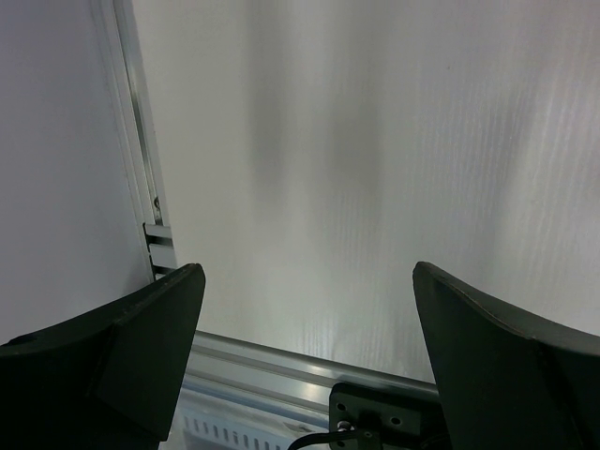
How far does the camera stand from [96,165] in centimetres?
30.0

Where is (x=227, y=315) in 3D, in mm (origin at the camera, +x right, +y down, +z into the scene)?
(-62, 71, 291)

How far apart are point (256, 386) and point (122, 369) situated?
0.246 meters

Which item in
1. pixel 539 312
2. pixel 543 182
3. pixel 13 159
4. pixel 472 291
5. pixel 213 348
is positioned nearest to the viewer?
pixel 472 291

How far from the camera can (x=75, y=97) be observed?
10.82 inches

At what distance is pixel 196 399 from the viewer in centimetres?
34.2

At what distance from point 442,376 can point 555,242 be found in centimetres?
12.1

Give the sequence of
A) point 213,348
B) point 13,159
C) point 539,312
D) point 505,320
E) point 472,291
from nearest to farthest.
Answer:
point 505,320 → point 472,291 → point 539,312 → point 13,159 → point 213,348

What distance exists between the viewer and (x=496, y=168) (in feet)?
0.613

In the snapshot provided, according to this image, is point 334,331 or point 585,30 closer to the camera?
point 585,30

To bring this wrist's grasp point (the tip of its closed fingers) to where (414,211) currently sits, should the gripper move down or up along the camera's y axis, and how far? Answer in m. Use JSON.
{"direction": "up", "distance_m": 0.027}

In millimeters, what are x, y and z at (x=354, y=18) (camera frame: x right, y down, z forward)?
(25, -104, 183)

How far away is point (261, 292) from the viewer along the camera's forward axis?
0.888 feet

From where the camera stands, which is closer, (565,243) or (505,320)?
(505,320)

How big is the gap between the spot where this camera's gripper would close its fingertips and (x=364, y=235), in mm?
86

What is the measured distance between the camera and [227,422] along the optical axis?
340 millimetres

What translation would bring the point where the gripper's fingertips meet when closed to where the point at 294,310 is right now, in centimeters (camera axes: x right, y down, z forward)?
(-0.8, 4.3, 11.8)

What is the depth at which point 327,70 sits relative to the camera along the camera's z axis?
197 millimetres

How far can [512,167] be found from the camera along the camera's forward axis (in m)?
0.184

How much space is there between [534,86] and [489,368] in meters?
0.143

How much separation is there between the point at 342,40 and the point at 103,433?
190 millimetres

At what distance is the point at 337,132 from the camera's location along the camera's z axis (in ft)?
0.681

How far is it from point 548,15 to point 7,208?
1.081ft

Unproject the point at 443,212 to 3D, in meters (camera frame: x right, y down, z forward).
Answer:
(0.078, -0.007, 0.205)

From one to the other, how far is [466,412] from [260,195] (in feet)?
0.572

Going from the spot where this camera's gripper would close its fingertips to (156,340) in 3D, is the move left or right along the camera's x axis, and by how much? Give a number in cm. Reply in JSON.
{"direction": "left", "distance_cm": 4.4}

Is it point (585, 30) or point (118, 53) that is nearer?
point (585, 30)
